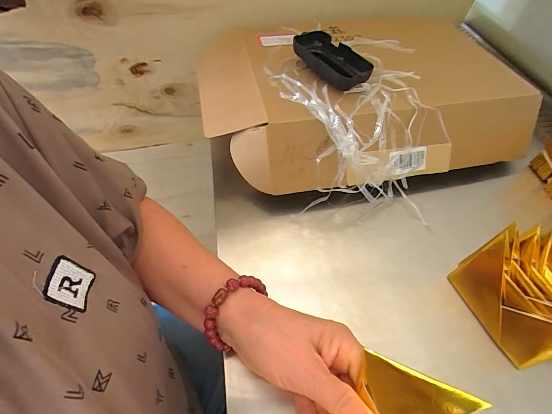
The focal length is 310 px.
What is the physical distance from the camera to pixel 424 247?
14.23 inches

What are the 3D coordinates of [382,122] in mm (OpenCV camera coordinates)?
(120, -95, 349)

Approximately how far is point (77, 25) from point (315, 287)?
0.519 meters

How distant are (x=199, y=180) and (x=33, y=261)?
0.675 m

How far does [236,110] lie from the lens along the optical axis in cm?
37.4

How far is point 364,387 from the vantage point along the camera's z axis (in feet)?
0.714

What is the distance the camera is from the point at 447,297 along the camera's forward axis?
32.4cm

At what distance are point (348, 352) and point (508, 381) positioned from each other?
0.166m

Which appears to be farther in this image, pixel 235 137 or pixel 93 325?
pixel 235 137

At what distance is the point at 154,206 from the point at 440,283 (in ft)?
1.053

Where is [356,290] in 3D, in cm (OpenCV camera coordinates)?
(8.5, 8.7, 32.6)

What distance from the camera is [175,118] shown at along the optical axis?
657 mm

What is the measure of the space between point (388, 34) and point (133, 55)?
1.357 ft

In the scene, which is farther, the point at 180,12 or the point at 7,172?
the point at 180,12

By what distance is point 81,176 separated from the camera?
226mm

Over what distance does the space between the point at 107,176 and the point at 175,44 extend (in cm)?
36.1

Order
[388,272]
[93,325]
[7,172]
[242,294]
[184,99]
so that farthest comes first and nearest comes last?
[184,99] → [388,272] → [242,294] → [93,325] → [7,172]

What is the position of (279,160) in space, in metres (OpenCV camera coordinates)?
(0.004, -0.053, 0.359)

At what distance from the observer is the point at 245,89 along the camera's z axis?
39.4 cm

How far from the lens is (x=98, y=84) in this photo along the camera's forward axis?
0.557m

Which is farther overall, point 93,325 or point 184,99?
point 184,99

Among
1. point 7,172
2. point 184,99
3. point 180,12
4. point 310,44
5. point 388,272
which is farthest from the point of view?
point 184,99

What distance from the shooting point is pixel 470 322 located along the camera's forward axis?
0.308 m
